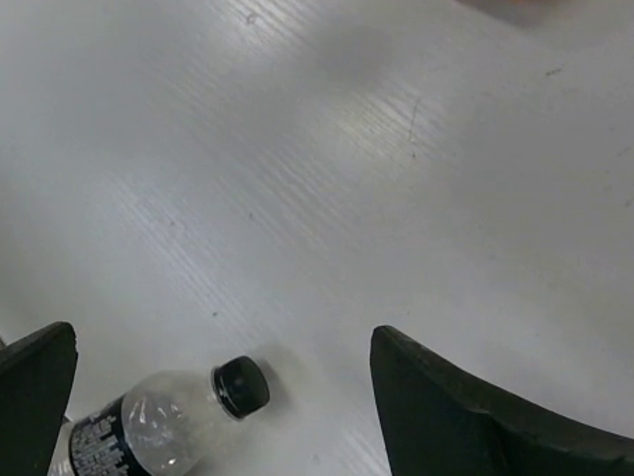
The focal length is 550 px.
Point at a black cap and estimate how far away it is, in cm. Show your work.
Position in the image: (239, 382)
Edges: (228, 362), (253, 410)
Span in pixels = √((253 - 228)² + (410 - 362)²) = 54 px
Real span ≈ 2.8 cm
Depth = focal length × real span / span in pixels = 550 × 2.8 / 54 = 28.5 cm
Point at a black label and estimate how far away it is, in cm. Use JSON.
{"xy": [110, 472], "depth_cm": 29.1}
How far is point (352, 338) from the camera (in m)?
0.291
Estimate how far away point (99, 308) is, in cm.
35.6
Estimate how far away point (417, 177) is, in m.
0.270
